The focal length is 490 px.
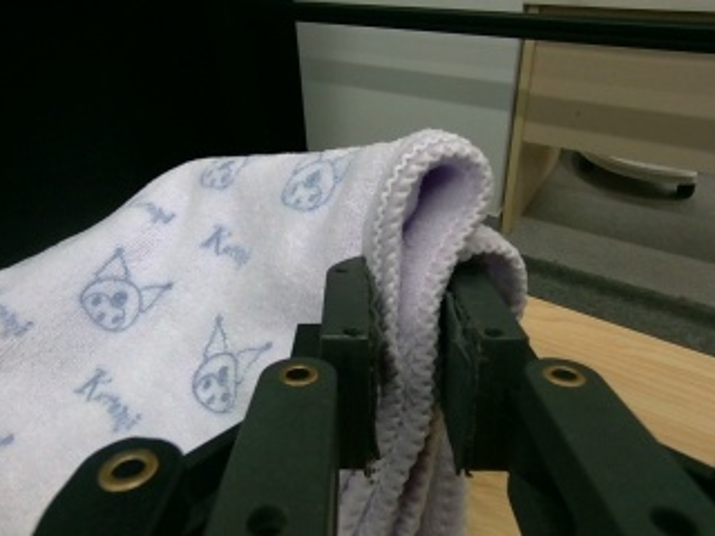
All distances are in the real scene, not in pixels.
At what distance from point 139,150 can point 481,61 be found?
2.922 ft

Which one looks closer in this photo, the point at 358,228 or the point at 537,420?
the point at 537,420

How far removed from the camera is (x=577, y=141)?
1254 millimetres

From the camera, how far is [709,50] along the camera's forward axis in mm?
747

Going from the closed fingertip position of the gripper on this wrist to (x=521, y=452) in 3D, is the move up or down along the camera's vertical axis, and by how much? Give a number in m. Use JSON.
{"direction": "down", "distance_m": 0.019}

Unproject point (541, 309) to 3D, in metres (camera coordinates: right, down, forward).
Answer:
(0.171, 0.038, 0.449)

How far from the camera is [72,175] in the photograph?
108.0 centimetres

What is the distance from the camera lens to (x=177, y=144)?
1246mm

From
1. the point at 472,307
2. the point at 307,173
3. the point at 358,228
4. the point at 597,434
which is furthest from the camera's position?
the point at 307,173

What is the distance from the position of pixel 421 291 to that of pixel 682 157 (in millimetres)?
1322

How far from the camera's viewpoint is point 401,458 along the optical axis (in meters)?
0.09

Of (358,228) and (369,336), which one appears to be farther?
(358,228)

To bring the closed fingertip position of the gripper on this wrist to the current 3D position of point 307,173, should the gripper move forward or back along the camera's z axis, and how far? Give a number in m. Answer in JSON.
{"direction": "forward", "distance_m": 0.027}

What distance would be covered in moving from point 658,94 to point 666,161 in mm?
166

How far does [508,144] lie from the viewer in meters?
1.34

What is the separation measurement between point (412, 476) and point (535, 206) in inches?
64.57

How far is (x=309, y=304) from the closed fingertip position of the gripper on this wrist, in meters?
0.02

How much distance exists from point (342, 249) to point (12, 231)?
1.18 m

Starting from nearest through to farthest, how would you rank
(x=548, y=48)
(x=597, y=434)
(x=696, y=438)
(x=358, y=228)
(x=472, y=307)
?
(x=597, y=434), (x=472, y=307), (x=358, y=228), (x=696, y=438), (x=548, y=48)

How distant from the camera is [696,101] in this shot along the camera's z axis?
1.07 meters

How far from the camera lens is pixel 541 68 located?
3.958 ft

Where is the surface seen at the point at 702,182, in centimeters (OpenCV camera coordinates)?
(118.6, -29.6, 165.2)

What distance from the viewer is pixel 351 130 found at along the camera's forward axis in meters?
1.57

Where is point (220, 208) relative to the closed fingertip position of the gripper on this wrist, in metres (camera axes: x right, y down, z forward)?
(-0.054, -0.028, 0.048)

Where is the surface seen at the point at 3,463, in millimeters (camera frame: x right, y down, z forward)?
(-88, 48, 119)

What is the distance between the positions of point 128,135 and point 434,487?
4.039ft

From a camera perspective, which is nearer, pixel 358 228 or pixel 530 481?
pixel 530 481
